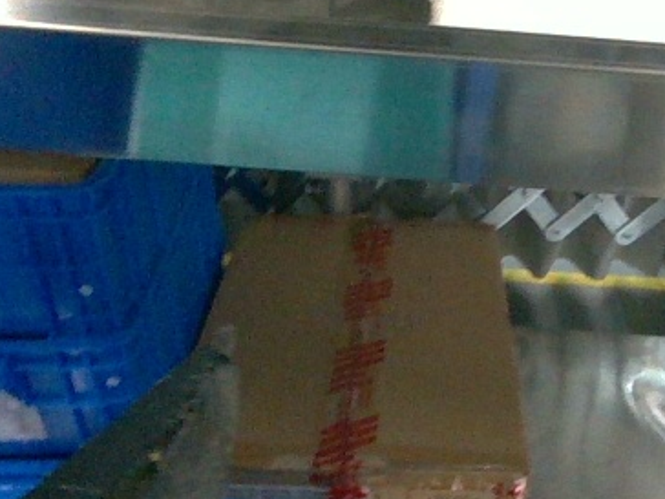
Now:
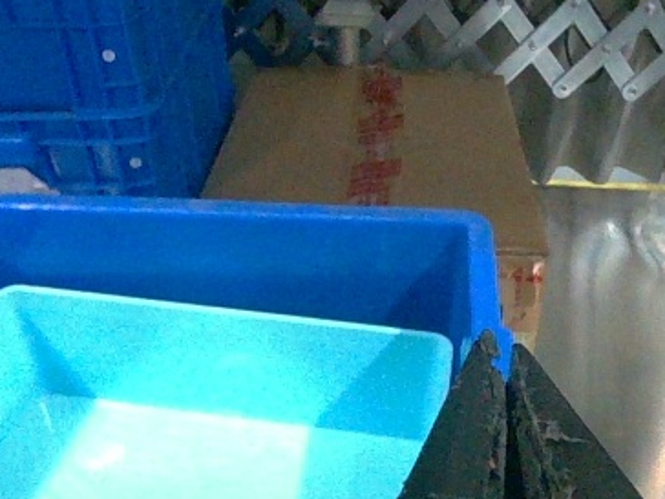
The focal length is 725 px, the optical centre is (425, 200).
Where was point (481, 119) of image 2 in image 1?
[470, 283]
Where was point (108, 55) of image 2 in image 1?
[86, 290]
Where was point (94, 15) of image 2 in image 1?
[71, 258]
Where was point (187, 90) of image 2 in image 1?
[170, 284]
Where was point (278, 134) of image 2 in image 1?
[265, 302]
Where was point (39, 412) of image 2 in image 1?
out of view
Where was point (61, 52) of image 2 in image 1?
[38, 289]
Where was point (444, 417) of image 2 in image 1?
on the gripper
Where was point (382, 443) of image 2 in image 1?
out of view
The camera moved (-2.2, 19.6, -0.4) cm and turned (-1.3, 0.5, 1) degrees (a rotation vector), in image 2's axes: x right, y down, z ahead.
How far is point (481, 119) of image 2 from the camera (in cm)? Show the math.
In image 1: (470, 283)
Lens distortion: small
Corrected for the turn = (470, 283) rotated by (1.3, -0.5, -1) degrees = (465, 266)
Parallax in y = 266 - 119 = 147 px
Pixels from centre = 266 - 200 = 66 px
Depth = (focal length · move down - pixels from centre · move ahead) / parallax = (725 · 19.6 - 66 · (-0.4)) / 147 = (14210 - (-26.4)) / 147 = 14236.4 / 147 = 96.8 cm
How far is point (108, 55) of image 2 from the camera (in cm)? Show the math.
In image 1: (86, 290)
Lens distortion: small
Corrected for the turn = (86, 290) rotated by (1.3, -0.5, -1) degrees = (81, 280)
Parallax in y = 280 - 55 = 225 px
Pixels from centre = 280 - 200 = 80 px
Depth = (focal length · move down - pixels from centre · move ahead) / parallax = (725 · 19.6 - 80 · (-0.4)) / 225 = (14210 - (-32)) / 225 = 14242 / 225 = 63.3 cm
